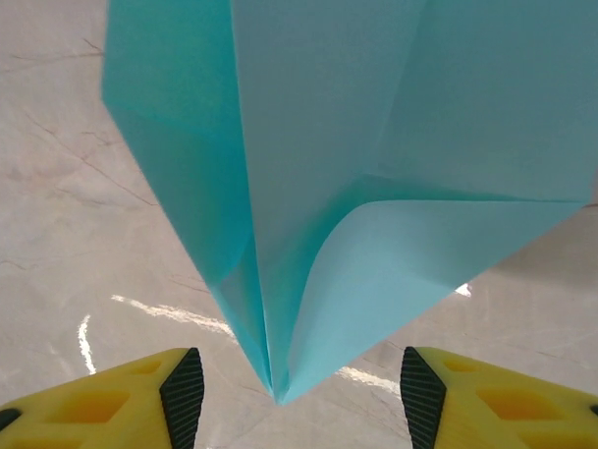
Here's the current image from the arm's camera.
Between the point at <409, 416> and the point at <80, 128>, which is nearer the lens? Use a full sentence.
In the depth comparison of the point at <80, 128> and the point at <409, 416>, the closer one is the point at <409, 416>.
Estimate the depth separation of the point at <402, 439> relative to the paper plane @ <378, 132>. Use a full sentence.
The point at <402, 439> is more remote from the camera than the paper plane @ <378, 132> by 4.5 centimeters.
Can you see whether the point at <407, 349> or the point at <154, 231> is farther from the camera? Use a full sentence.
Between the point at <407, 349> and the point at <154, 231>, the one lying at greater depth is the point at <154, 231>.
